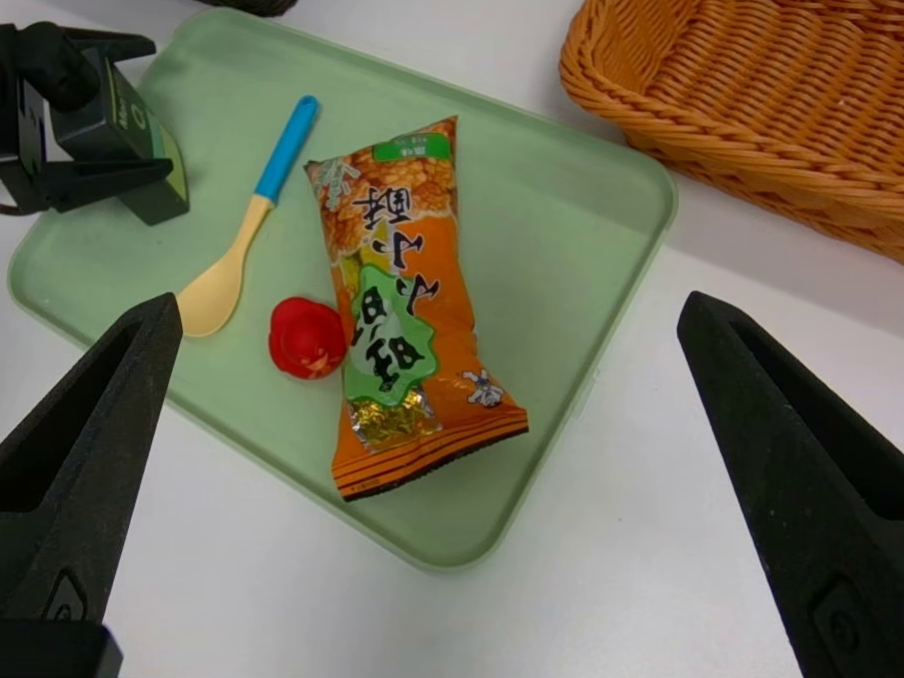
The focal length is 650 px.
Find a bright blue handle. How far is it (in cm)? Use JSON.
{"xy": [288, 148], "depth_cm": 43.0}
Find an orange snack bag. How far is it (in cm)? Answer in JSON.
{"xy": [430, 411], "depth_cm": 32.2}
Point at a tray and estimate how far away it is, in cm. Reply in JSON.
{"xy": [569, 200], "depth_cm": 39.2}
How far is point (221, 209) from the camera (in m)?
0.444
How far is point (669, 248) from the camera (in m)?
0.372
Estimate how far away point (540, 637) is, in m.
0.323
